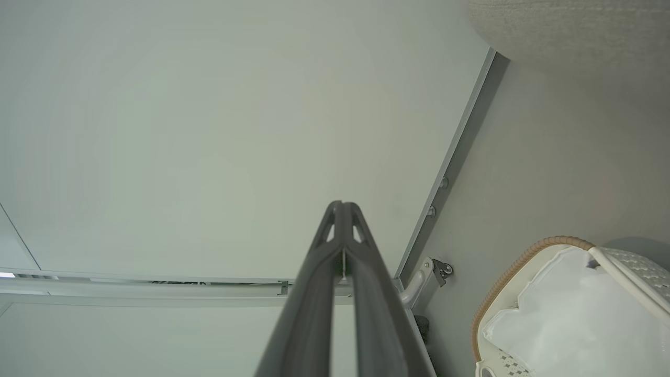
How far away does the point at <466, 193> sit from the point where this was shot in centimetres? Tell me briefly. Answer: It's 71.4 centimeters away.
The point at <226, 77> is how far from the camera in centimetres? Tell me briefly. Answer: I'd estimate 53.8 centimeters.
Which one is more distant from the lens: the point at <242, 270> or the point at <139, 318>? Tell me briefly. Answer: Looks like the point at <242, 270>.
The point at <555, 283> is how far from the camera in centimetres? Tell me briefly. Answer: 37.5 centimeters.
How far does the camera sit from the point at <58, 101> in centimetres? Tell me briefly. Answer: The camera is 51.0 centimeters from the point at <58, 101>.
how far away is the point at <540, 82> from the camera in this shot
I need it in centimetres. Tell me briefly. Answer: Roughly 51.5 centimeters.
